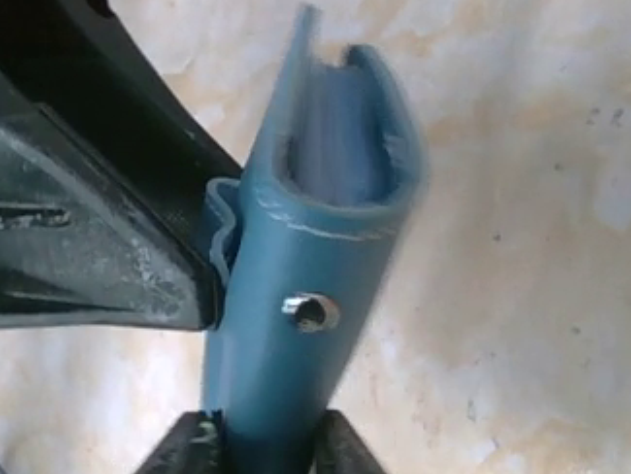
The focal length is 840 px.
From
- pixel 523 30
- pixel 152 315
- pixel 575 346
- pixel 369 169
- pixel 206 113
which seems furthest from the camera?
pixel 206 113

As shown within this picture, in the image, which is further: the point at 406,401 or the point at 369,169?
the point at 406,401

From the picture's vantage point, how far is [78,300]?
181mm

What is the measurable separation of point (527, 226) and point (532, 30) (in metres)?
0.054

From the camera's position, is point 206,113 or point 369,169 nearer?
point 369,169

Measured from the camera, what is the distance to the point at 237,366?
0.407ft

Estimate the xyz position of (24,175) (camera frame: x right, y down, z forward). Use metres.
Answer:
(-0.061, -0.013, 0.175)

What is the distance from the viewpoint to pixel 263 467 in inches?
5.19

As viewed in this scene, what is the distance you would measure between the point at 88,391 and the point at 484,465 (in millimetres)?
250

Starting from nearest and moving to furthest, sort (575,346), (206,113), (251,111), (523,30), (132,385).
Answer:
1. (575,346)
2. (523,30)
3. (251,111)
4. (206,113)
5. (132,385)

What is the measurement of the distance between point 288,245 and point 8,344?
0.438m

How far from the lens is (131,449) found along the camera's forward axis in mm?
383

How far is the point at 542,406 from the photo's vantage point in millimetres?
221

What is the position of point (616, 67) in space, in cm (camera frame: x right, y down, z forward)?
(7.5, -4.2, 21.6)

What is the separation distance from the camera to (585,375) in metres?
0.212

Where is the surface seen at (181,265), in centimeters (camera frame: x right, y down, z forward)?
(-2.6, 0.6, 16.4)

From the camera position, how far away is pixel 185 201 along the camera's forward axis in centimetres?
19.6

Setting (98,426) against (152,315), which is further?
(98,426)

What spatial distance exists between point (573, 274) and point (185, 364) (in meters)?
0.187

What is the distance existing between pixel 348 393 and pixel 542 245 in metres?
0.086

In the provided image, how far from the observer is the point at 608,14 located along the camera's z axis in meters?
0.219

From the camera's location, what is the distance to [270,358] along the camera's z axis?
120 millimetres

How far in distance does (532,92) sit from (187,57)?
18.3 cm
